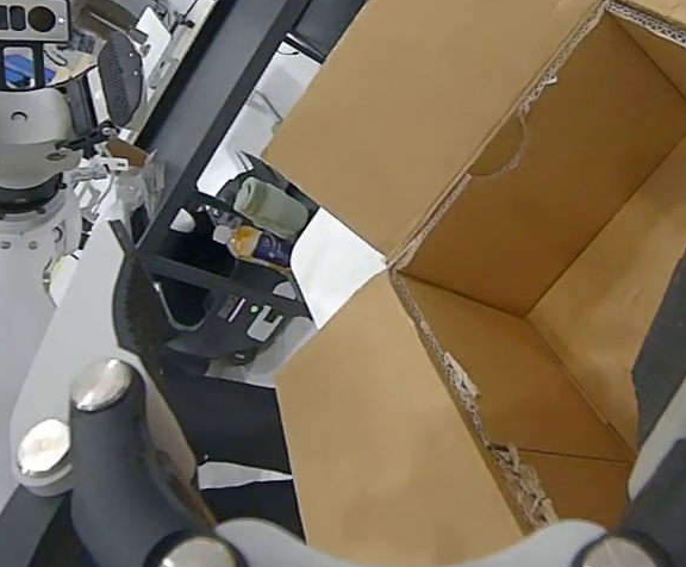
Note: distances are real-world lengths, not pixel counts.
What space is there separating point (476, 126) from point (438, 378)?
0.516 feet

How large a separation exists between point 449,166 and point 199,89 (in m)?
0.68

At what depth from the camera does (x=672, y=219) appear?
0.39 metres

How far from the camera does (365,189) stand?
0.40 meters

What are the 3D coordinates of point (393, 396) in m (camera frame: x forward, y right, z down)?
(0.360, 0.032, 0.069)

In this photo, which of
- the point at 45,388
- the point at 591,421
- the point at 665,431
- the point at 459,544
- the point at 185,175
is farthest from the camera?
the point at 185,175

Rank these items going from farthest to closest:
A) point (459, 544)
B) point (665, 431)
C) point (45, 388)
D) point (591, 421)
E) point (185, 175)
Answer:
1. point (185, 175)
2. point (591, 421)
3. point (459, 544)
4. point (45, 388)
5. point (665, 431)

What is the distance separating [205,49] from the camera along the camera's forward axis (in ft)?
3.25

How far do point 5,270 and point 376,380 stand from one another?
12.49 inches

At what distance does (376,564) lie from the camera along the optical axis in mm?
322

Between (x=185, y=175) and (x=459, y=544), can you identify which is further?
(x=185, y=175)

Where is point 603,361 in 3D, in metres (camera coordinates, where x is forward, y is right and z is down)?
(0.419, 0.192, 0.064)

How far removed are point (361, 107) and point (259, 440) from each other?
798 mm

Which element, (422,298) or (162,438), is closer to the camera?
(162,438)

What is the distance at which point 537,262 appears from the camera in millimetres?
447

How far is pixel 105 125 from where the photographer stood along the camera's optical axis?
1.240 feet

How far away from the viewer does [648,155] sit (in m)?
0.40

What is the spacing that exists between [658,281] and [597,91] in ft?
0.49

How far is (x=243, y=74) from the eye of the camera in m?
0.80

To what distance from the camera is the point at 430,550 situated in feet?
0.99

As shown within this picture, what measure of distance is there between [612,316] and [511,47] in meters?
0.22

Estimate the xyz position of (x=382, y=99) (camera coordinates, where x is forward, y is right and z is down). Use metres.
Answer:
(0.375, 0.026, -0.117)

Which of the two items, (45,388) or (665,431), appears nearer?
(665,431)
